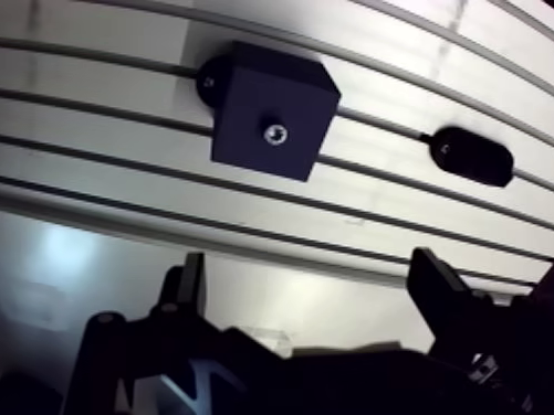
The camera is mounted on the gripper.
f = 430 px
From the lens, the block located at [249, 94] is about 0.27 metres away.
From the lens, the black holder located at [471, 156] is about 0.37 metres away.
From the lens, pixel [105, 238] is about 0.41 metres away.
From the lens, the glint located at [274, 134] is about 0.29 metres away.
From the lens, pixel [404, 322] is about 0.54 metres away.
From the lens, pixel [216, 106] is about 0.34 metres away.
